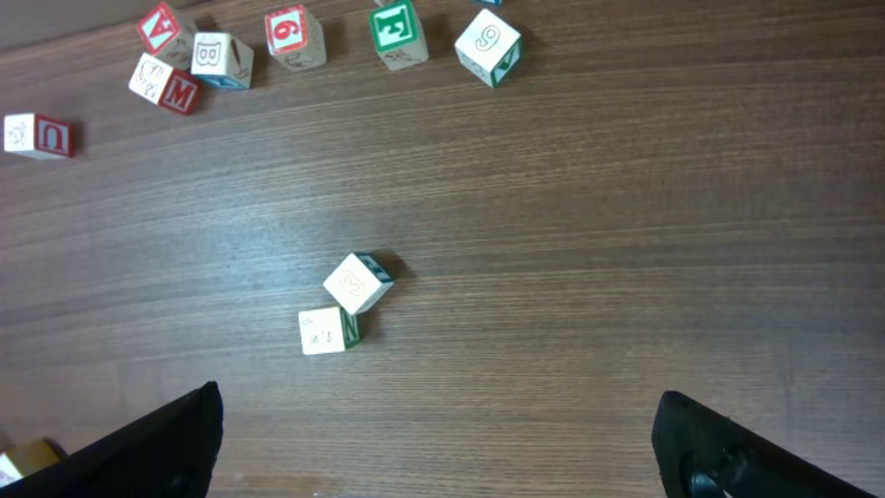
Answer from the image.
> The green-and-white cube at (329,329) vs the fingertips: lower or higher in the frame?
higher
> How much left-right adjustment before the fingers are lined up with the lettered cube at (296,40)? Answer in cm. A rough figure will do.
left by 10 cm
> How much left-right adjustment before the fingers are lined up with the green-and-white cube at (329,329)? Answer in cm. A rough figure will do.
left by 7 cm
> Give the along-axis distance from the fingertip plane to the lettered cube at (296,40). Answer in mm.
about 264 mm
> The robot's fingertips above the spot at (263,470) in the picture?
yes
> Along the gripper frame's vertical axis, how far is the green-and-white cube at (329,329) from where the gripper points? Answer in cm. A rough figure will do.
down by 10 cm
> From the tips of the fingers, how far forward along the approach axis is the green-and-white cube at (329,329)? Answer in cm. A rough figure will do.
about 17 cm
